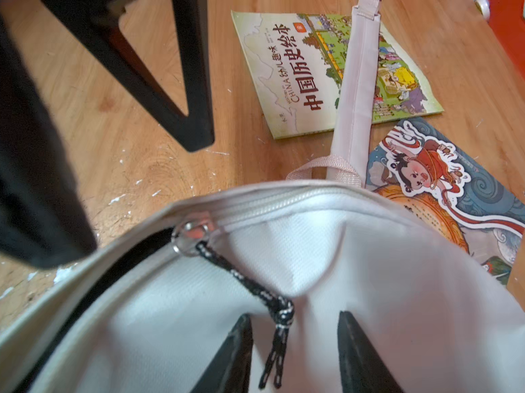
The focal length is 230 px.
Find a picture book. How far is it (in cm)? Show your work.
Location: (421, 171)
Opposite edges: (380, 143), (520, 242)
Apparent span = sqrt((520 - 380)^2 + (242 - 143)^2) = 171 px
Actual span ≈ 17.4 cm
Depth = focal length * actual span / apparent span = 230 * 17.4 / 171 = 23.4 cm
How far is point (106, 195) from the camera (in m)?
0.174
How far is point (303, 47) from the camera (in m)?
0.288
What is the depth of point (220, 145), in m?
0.212
